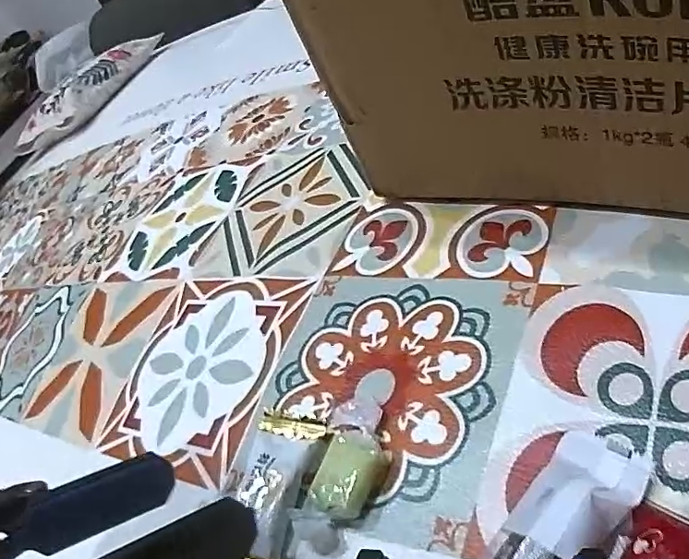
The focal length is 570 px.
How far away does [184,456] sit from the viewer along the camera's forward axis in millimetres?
211

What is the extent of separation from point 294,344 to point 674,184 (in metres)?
0.154

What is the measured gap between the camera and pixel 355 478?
161 millimetres

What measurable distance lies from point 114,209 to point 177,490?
0.281 metres

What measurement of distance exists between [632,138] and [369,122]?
99mm

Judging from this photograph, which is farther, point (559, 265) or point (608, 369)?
point (559, 265)

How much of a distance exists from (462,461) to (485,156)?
11.5cm

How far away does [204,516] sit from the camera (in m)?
0.136

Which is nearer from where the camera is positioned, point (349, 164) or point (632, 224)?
point (632, 224)

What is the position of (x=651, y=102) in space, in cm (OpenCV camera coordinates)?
(9.1, -6.1, 15.6)

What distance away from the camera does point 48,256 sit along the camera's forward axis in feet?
1.417

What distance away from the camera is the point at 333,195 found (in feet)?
0.933

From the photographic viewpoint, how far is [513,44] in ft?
0.543

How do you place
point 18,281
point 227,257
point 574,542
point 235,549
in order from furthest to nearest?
point 18,281 > point 227,257 > point 235,549 > point 574,542

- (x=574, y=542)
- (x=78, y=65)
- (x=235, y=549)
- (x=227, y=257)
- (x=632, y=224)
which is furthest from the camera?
(x=78, y=65)

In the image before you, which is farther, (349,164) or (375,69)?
(349,164)

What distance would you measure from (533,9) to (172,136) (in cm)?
37.8

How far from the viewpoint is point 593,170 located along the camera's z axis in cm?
19.0

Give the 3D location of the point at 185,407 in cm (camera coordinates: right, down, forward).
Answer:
(-6.8, 5.0, 22.8)

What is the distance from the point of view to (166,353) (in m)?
0.259

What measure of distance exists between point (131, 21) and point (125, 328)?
831 mm

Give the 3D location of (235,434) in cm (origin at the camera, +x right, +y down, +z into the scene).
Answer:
(-4.2, 5.6, 20.6)

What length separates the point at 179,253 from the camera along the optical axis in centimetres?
31.7
